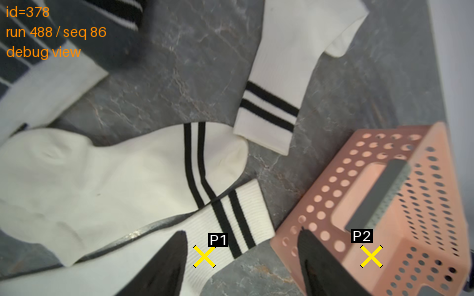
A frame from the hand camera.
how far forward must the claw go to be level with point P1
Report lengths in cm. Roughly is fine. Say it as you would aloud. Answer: Four centimetres.
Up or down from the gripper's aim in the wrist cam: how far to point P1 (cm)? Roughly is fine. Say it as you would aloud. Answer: Nine centimetres down.
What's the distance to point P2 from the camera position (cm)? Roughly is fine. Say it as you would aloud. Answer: Thirty centimetres.
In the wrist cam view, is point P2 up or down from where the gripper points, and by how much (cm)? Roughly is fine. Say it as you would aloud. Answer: Twenty-one centimetres down.
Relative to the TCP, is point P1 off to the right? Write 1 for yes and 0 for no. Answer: 0
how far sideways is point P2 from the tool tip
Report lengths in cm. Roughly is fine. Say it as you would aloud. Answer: Twenty-four centimetres to the right.
